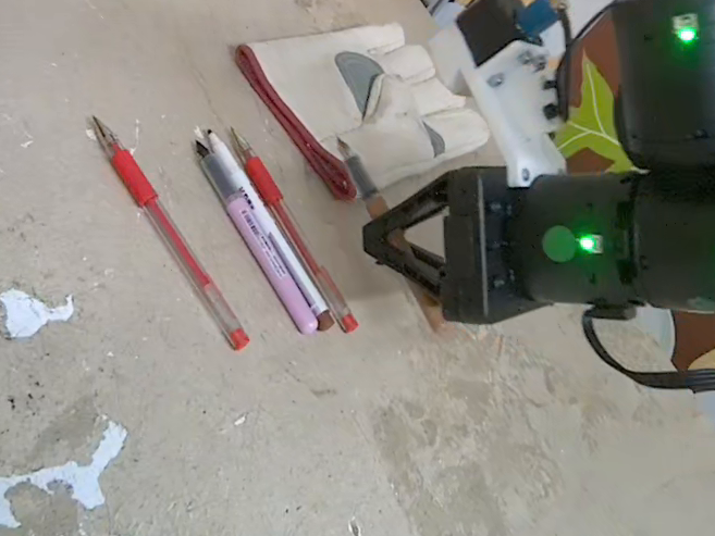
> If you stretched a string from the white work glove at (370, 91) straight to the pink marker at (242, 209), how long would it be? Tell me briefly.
roughly 8.3 inches
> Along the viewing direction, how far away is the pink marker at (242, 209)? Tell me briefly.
Approximately 15.8 inches.
